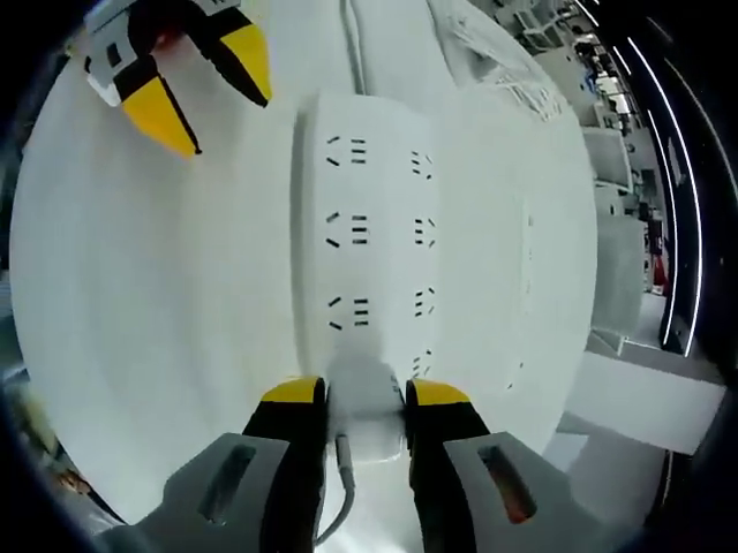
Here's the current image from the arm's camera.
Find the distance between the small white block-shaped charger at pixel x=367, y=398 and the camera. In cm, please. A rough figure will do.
~9cm.
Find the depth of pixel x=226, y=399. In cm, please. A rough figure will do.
~13cm.
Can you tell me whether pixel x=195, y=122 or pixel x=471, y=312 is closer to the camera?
Pixel x=195, y=122.
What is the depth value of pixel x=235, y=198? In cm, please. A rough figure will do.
~12cm.
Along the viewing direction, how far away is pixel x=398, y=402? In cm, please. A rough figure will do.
~9cm.
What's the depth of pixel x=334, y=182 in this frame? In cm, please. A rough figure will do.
~13cm.
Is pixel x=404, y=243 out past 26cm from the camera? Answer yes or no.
No.
